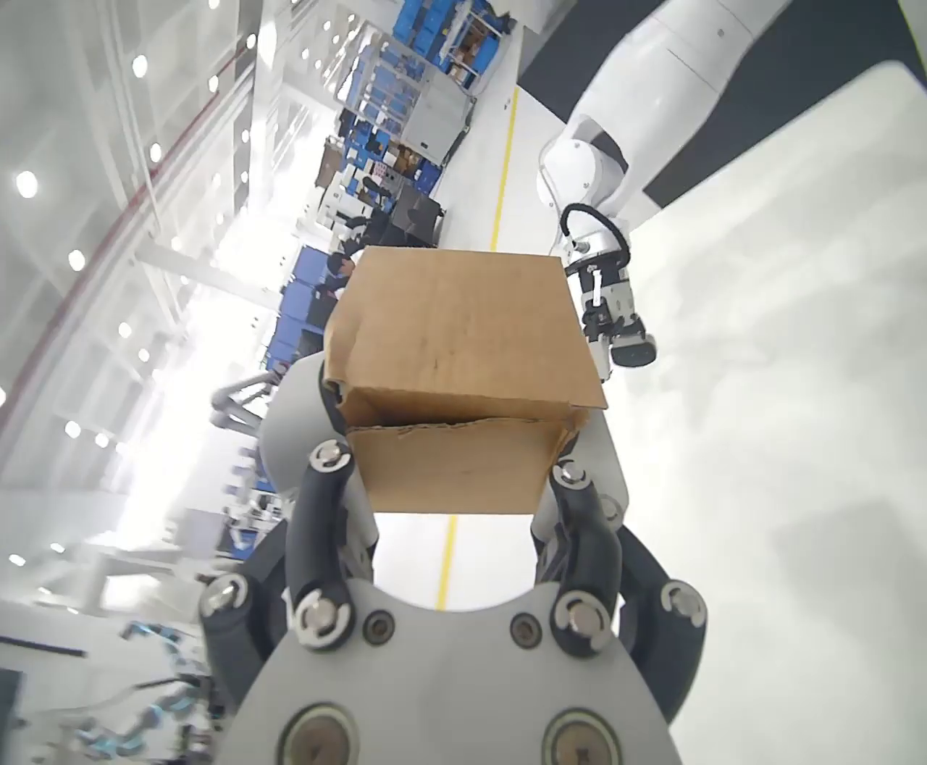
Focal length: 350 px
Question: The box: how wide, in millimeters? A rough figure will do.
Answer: 78 mm

